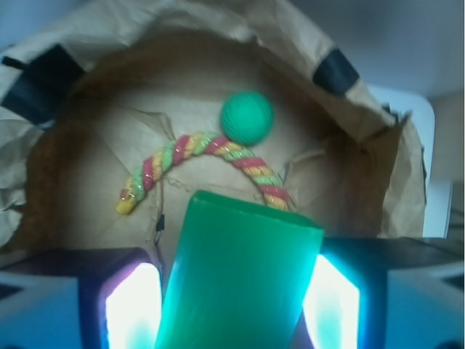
Let's figure out how wide the round green ball is. Answer in a sentence.
Answer: It measures about 4.0 cm.
Out of the brown paper bag and the round green ball, which is closer in? Answer in a sentence.
Answer: The brown paper bag is nearer.
